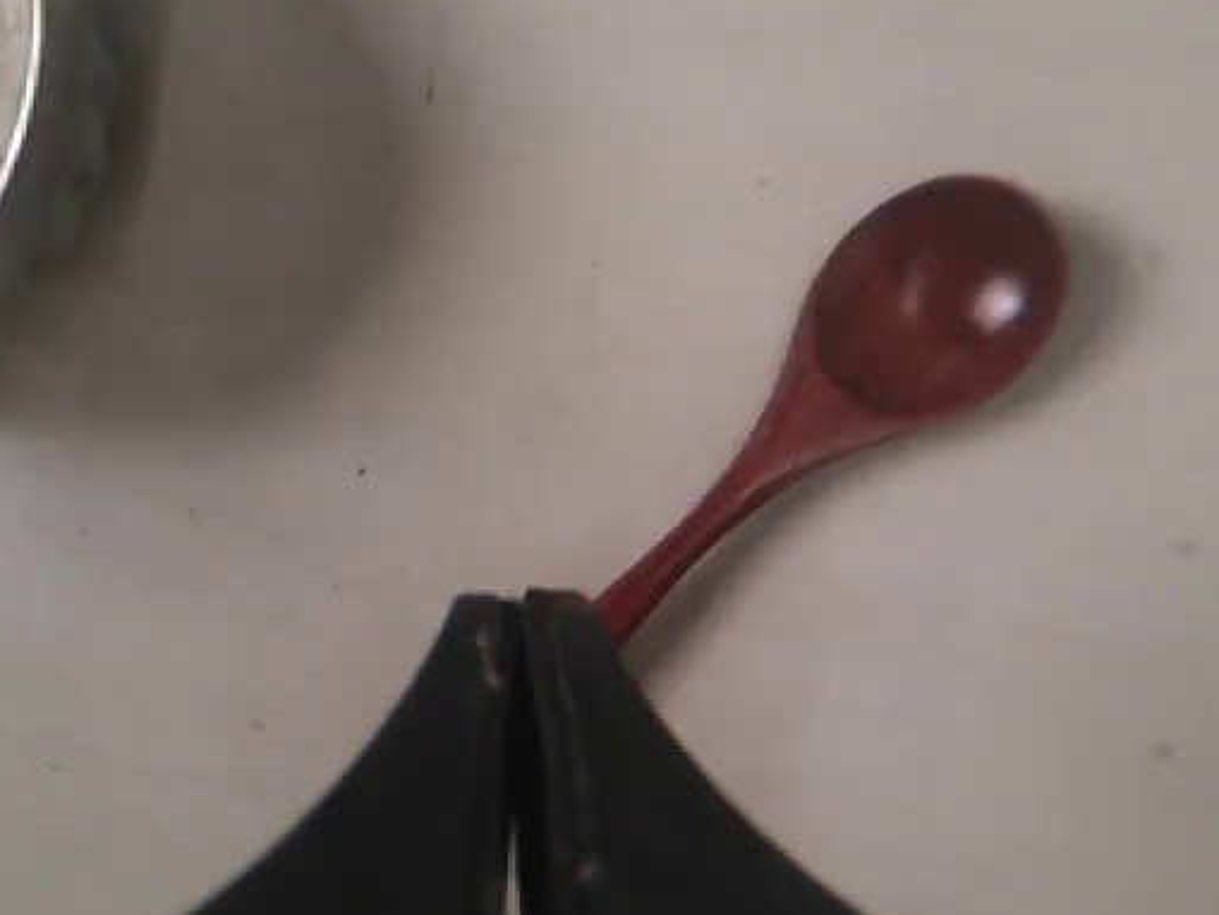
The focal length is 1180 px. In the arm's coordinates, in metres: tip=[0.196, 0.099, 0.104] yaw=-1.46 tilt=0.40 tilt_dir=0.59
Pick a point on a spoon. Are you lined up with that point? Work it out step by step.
Spoon: pixel (942, 293)
Where the gripper would land: (627, 525)
Offset right in the picture ~ 0.056 m
Offset up in the picture ~ 0.046 m
Picture right, in the arm's axes = (cos(yaw), sin(yaw)) = (cos(-1.46), sin(-1.46)) = (0.111, -0.994)
Picture up, in the arm's axes = (-sin(yaw), cos(yaw)) = (0.994, 0.111)
Move = offset right * picture right + offset up * picture up = 0.056 * (0.111, -0.994) + 0.046 * (0.994, 0.111) = (0.052, -0.051) m
New position = tip + move = (0.196, 0.099) + (0.052, -0.051) = (0.248, 0.048) m
Distance to move = sqrt(0.052**2 + (-0.051)**2) = 0.073 m
Lined up (within 0.02 m)? 0.073 >= 0.02, so no
